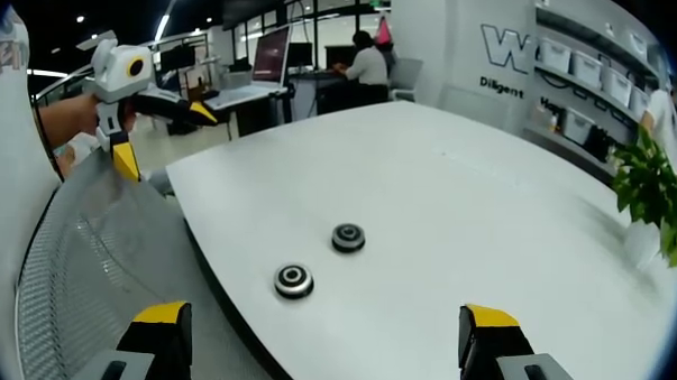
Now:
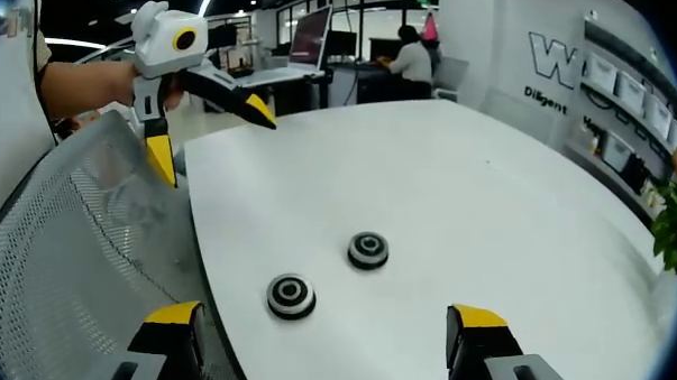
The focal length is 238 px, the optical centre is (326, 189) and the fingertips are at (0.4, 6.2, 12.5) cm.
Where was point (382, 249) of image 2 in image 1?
[359, 235]
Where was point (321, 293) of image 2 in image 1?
[316, 275]
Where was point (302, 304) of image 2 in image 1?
[303, 285]
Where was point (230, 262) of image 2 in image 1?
[231, 257]
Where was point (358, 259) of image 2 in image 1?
[341, 245]
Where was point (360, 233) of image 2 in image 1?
[340, 225]
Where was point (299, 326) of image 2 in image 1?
[303, 304]
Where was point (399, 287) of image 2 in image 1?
[379, 266]
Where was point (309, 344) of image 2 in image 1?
[315, 320]
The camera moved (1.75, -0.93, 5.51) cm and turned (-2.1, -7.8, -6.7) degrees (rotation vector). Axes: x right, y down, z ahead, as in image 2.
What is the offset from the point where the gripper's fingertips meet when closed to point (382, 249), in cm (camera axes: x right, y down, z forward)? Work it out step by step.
Same point in image 1: (359, 235)
Lens distortion: too large to triangulate
Estimated depth ≈ 23.9 cm
Right of the camera ≈ 5.9 cm
Down from the camera ≈ 6.3 cm
Offset = (right, down, depth) − fingertips = (5.9, 6.3, 23.9) − (0.4, 6.2, 12.5) = (5.5, 0.1, 11.4) cm
Between the fingers? no
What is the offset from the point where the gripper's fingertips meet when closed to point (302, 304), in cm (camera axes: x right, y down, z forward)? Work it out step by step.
Same point in image 1: (303, 285)
Lens distortion: too large to triangulate
Estimated depth ≈ 18.6 cm
Right of the camera ≈ -2.1 cm
Down from the camera ≈ 9.9 cm
Offset = (right, down, depth) − fingertips = (-2.1, 9.9, 18.6) − (0.4, 6.2, 12.5) = (-2.5, 3.7, 6.1) cm
Between the fingers? no
